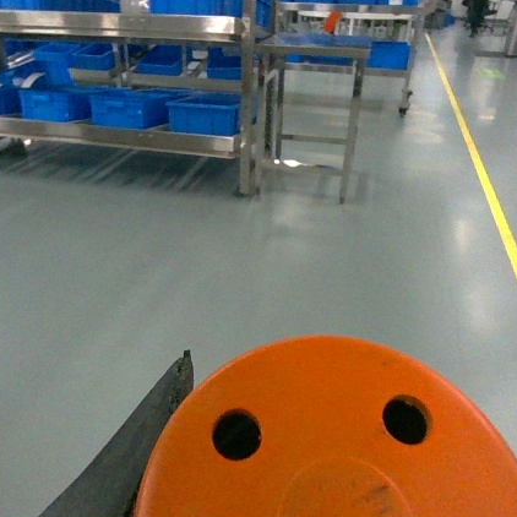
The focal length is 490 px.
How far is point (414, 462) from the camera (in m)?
0.072
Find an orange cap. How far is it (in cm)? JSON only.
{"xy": [343, 456], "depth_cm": 7.3}
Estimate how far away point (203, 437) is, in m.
0.074
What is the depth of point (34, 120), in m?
2.712
